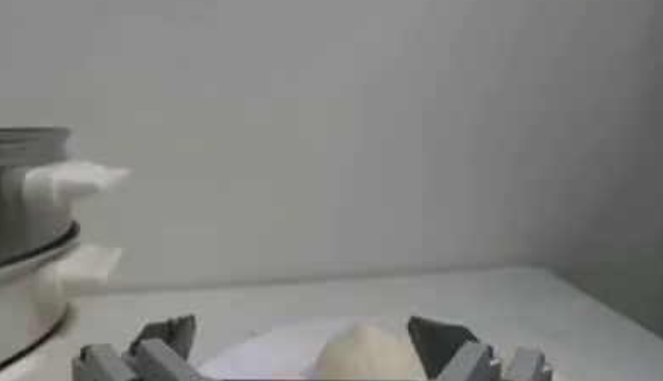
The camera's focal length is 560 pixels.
Which sits closer to the camera, the surface at (373, 67) or the surface at (624, 134), in this frame?
Answer: The surface at (373, 67).
Less than 40 centimetres from the camera: is that where the surface at (226, 258) is? Answer yes or no.
Answer: No.
For this image, determine the depth of the surface at (469, 40).
Answer: 72.5 centimetres.
What's the depth of the surface at (270, 325) in this frame?
Answer: 60.3 centimetres.
Find the real distance, not the image one, between the surface at (373, 67) and the surface at (438, 108).
Answer: 10.2 centimetres.
how far away is the surface at (438, 108) from the camera in this shot
Answer: 73.3 centimetres.
Depth to the surface at (241, 202), please.
Answer: 69.1 centimetres.
